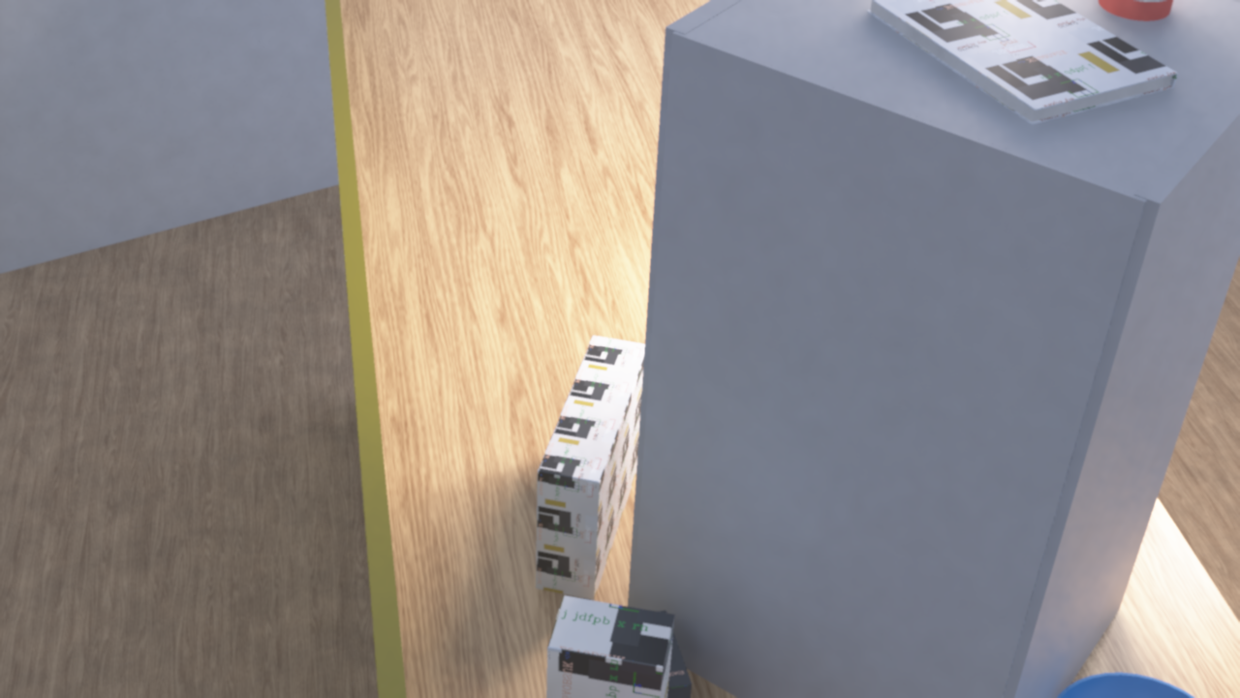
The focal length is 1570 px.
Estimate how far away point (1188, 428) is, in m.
3.122
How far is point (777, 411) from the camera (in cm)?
121.4
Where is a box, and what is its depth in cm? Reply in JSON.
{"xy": [589, 469], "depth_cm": 142.7}
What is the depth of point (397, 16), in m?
2.488
